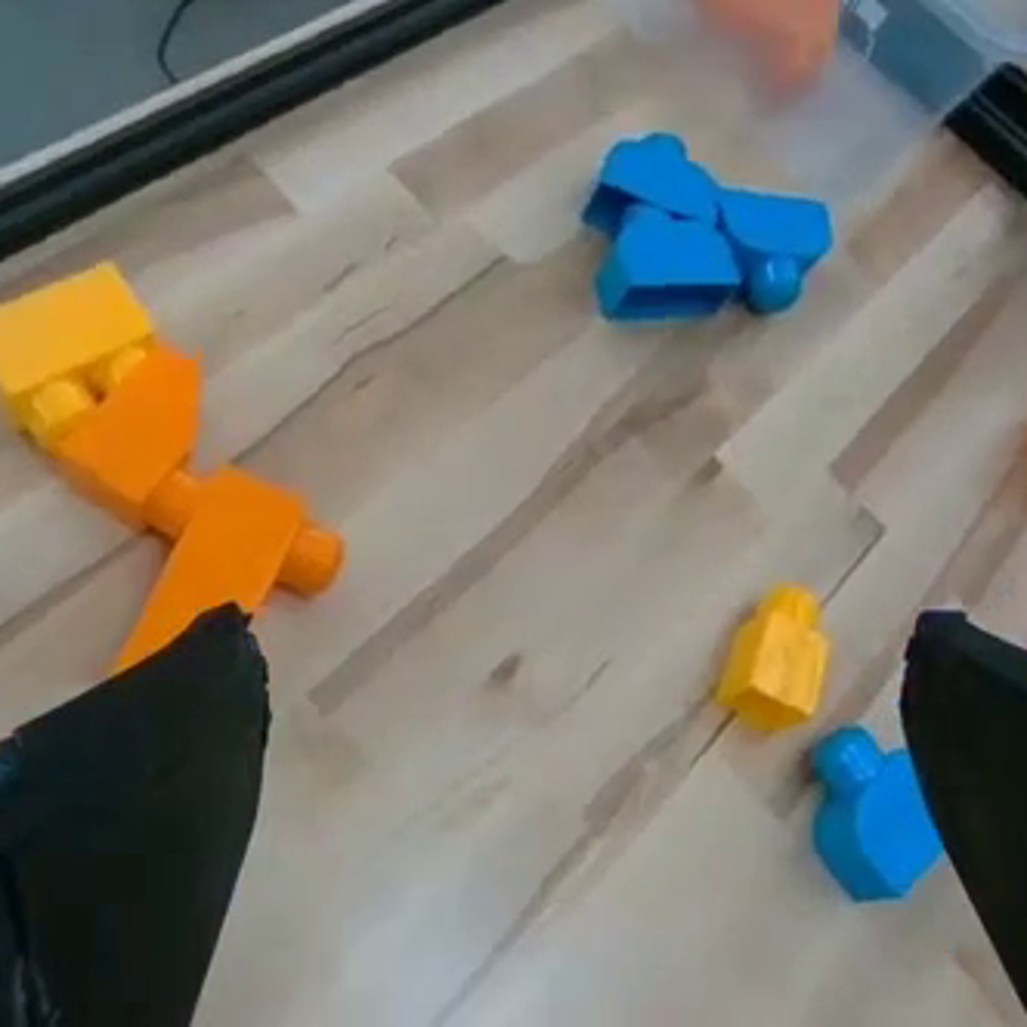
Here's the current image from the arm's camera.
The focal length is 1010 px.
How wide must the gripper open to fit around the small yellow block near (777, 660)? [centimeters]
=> Close to 4 centimeters.
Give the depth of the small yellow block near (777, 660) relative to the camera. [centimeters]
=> It's roughly 42 centimeters from the lens.
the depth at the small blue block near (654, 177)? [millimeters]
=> Depth: 514 millimeters.
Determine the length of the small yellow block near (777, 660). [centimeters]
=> Roughly 6 centimeters at its longest.
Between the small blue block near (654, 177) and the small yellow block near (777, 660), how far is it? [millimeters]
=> Around 252 millimeters.
